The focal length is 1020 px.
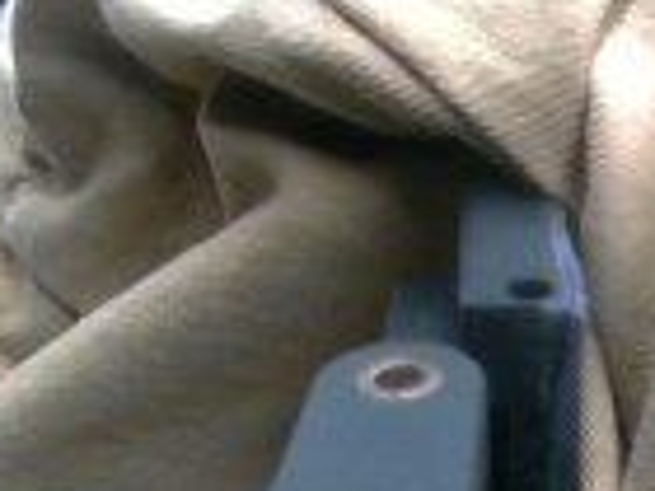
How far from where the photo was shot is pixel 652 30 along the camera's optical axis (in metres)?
0.11

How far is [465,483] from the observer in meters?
0.07

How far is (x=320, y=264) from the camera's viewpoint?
113 mm

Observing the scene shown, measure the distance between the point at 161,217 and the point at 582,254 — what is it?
65 millimetres

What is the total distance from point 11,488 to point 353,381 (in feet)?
0.20

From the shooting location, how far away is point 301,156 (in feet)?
0.38

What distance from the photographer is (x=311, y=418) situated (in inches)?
3.00

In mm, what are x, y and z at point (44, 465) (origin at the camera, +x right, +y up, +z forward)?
(-32, -25, 124)

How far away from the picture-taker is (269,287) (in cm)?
11.4

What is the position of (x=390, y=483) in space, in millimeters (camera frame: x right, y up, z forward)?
(4, -16, 68)

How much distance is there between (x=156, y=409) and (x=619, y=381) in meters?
0.05

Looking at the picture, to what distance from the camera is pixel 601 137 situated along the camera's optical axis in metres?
0.10

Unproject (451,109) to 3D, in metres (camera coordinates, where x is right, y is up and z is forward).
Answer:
(0.013, 0.014, 0.103)

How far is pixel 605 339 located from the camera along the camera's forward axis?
9.7cm

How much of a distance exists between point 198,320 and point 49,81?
52mm

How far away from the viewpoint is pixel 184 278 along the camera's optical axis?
11.6 centimetres
